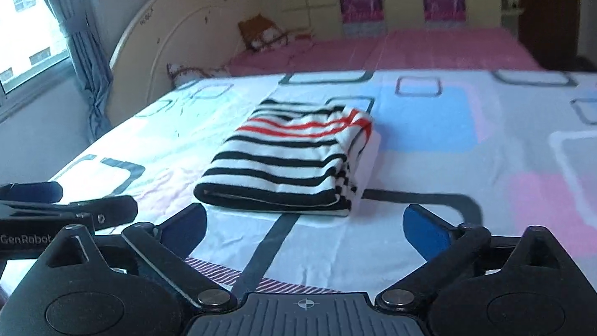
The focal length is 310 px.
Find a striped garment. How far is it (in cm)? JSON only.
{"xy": [293, 156], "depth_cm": 41.4}
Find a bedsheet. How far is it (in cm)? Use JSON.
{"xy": [412, 48], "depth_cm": 163.0}
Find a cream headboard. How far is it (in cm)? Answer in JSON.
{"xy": [188, 22], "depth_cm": 154.6}
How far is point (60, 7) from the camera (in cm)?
80.6
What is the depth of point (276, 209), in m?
0.376
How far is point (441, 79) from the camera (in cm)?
67.5
